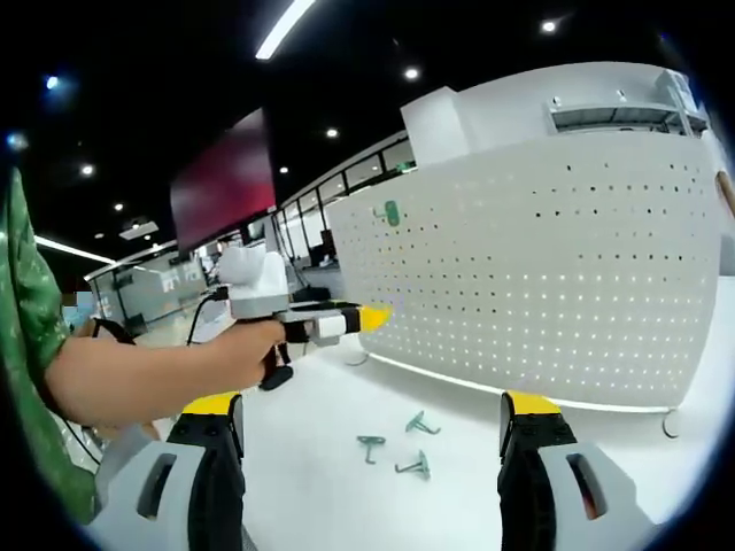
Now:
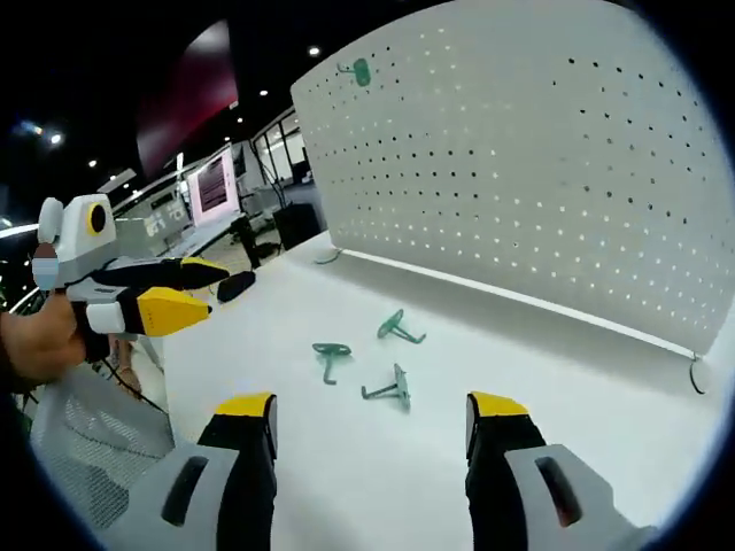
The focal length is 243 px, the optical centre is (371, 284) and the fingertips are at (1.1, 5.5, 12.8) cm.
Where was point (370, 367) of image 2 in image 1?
[400, 451]
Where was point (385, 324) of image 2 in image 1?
[411, 421]
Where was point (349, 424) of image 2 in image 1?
[386, 493]
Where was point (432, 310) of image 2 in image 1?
[445, 409]
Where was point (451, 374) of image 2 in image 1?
[463, 455]
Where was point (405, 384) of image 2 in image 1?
[427, 462]
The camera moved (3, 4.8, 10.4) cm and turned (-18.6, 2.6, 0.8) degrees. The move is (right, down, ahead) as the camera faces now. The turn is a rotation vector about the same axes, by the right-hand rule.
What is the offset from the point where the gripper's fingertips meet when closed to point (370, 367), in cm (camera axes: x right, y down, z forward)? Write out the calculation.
Same point in image 1: (400, 451)
Lens distortion: too large to triangulate
Depth: about 24.0 cm
Right of the camera: about -0.1 cm
Down from the camera: about 8.6 cm
From the fingertips = (right, down, depth) - fingertips = (-0.1, 8.6, 24.0) - (1.1, 5.5, 12.8) = (-1.2, 3.1, 11.2) cm
Between the fingers? no
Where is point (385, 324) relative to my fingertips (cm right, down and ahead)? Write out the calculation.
Same point in image 1: (411, 421)
Lens distortion: too large to triangulate
Depth: about 26.6 cm
Right of the camera = (x - centre x) * depth / focal length = (385 - 371) * 26.6 / 243 = 1.5 cm
Down from the camera = (y - centre y) * depth / focal length = (324 - 284) * 26.6 / 243 = 4.4 cm
From the fingertips = (right, down, depth) - fingertips = (1.5, 4.4, 26.6) - (1.1, 5.5, 12.8) = (0.4, -1.1, 13.8) cm
Between the fingers? no
